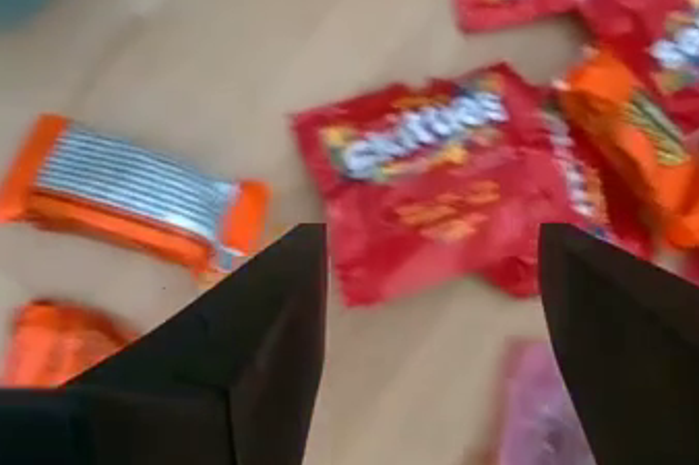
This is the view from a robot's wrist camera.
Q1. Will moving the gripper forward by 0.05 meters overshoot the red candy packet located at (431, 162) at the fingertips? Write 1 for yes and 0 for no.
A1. 0

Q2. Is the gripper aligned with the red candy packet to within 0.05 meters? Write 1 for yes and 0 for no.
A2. 1

